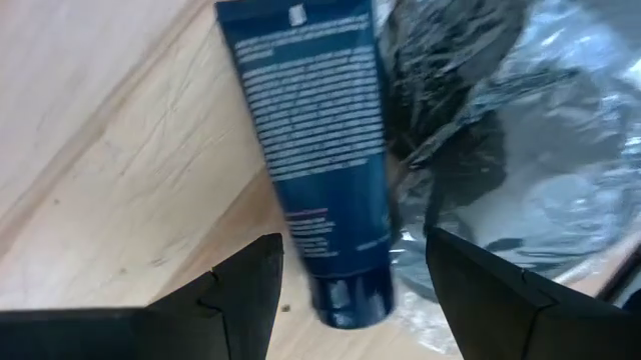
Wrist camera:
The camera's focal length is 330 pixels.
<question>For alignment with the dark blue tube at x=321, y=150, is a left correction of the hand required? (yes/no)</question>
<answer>Yes.</answer>
